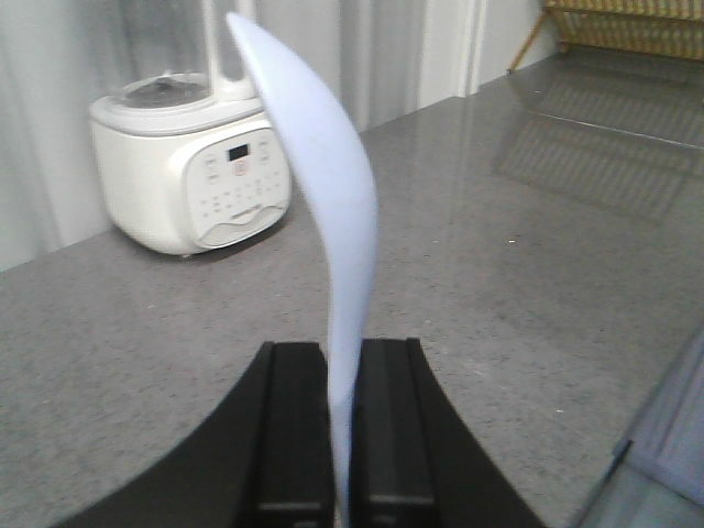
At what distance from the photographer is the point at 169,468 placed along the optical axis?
7.2 centimetres

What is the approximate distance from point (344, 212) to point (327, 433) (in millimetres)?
38

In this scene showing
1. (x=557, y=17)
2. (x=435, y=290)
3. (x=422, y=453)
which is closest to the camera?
(x=422, y=453)

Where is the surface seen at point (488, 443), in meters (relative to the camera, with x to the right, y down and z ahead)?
(0.119, 0.161, 0.434)

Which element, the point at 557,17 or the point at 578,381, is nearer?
the point at 578,381

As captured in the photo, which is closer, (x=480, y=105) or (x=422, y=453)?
(x=422, y=453)

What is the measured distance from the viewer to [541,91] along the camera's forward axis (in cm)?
121.9

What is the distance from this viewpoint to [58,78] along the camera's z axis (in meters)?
0.634

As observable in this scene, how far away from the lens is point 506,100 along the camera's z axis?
1.175m

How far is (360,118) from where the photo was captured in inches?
40.92

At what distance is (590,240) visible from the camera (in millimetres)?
692

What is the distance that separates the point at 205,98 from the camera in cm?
64.1

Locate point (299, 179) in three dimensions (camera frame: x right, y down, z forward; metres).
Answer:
(-0.007, -0.011, 0.099)

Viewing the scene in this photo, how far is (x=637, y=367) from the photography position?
0.502 metres

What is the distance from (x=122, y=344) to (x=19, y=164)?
27.8 centimetres

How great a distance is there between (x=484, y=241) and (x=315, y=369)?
2.045 ft

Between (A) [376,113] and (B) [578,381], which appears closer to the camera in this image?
(B) [578,381]

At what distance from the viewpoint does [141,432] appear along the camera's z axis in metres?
0.453

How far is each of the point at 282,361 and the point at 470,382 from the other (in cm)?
41.7

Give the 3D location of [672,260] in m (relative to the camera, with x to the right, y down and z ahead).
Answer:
(0.395, 0.022, 0.650)

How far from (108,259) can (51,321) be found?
4.74 inches

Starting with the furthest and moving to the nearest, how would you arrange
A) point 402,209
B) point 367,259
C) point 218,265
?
point 402,209
point 218,265
point 367,259

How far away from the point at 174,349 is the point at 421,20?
818 mm
